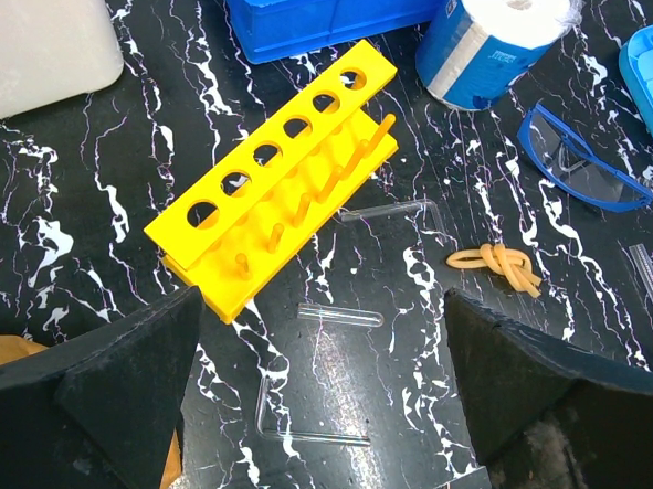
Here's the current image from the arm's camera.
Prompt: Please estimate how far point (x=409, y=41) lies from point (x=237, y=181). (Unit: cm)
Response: 25.2

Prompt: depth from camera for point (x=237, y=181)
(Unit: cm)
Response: 39.3

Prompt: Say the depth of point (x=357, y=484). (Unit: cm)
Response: 35.0

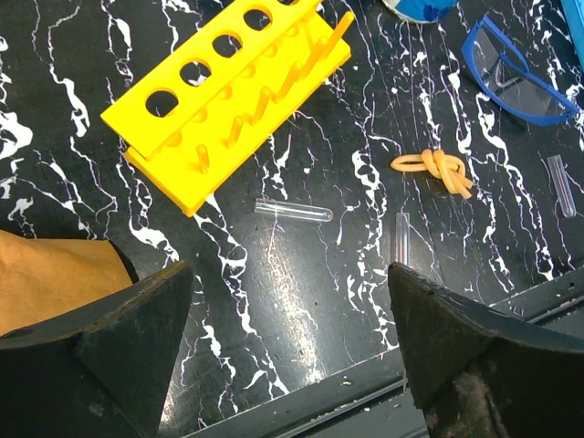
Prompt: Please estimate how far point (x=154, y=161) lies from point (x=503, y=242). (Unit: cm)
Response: 37.8

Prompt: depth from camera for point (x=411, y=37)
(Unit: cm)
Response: 39.6

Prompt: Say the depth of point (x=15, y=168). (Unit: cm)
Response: 29.1

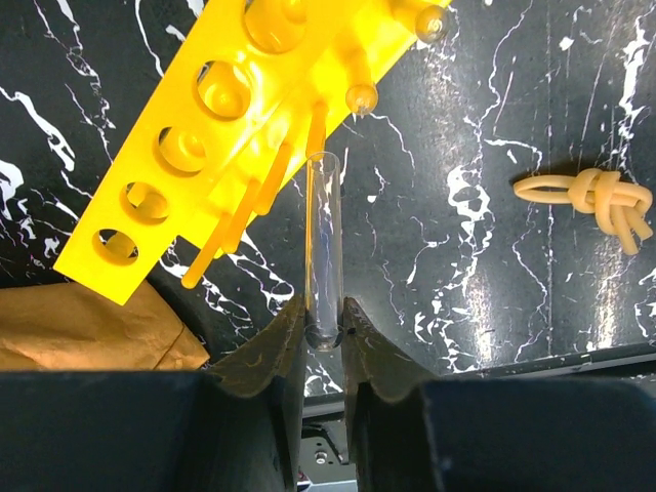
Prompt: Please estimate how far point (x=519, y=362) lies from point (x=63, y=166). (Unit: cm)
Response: 39.3

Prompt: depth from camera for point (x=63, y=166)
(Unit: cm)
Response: 26.7

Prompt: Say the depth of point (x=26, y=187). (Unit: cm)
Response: 27.7

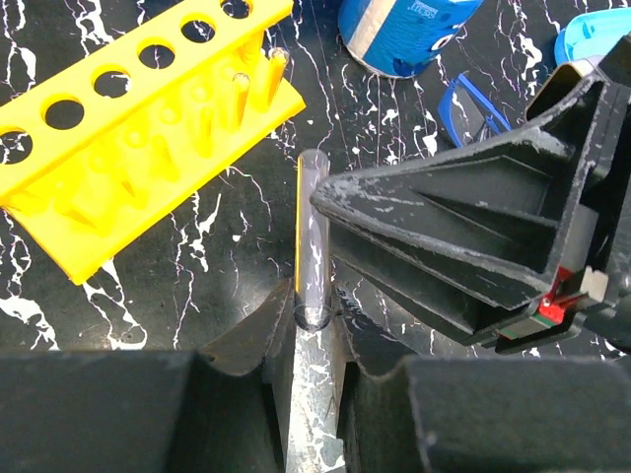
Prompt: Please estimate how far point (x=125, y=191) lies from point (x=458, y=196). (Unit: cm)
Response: 24.3

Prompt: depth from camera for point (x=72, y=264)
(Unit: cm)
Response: 26.7

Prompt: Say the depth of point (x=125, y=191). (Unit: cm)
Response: 28.5

